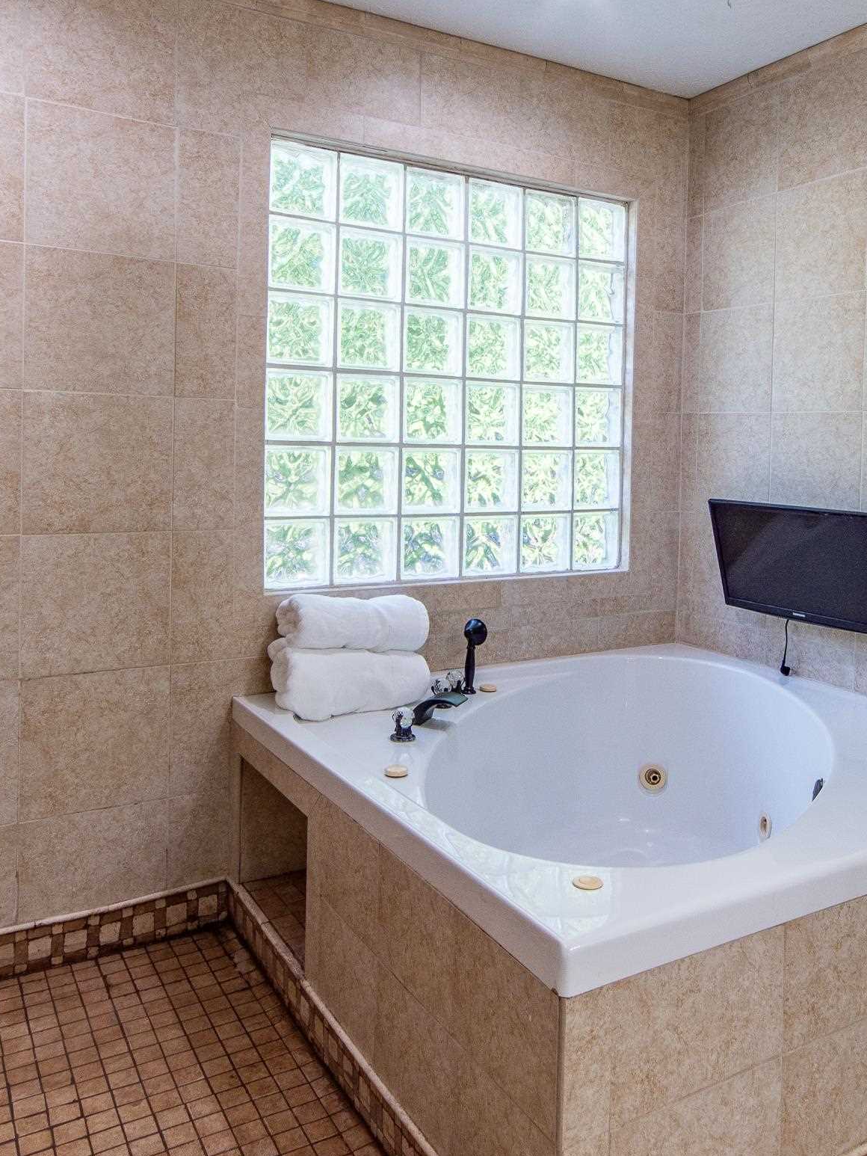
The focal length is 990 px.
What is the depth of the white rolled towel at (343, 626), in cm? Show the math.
Edges: (276, 621), (429, 623)
Physical size ~ 40.6 cm
Size in pixels = sqrt((429 - 276)**2 + (623 - 621)**2) = 153 px
Distance from the camera = focal length * physical size / size in pixels = 990 * 40.6 / 153 = 262.7 cm
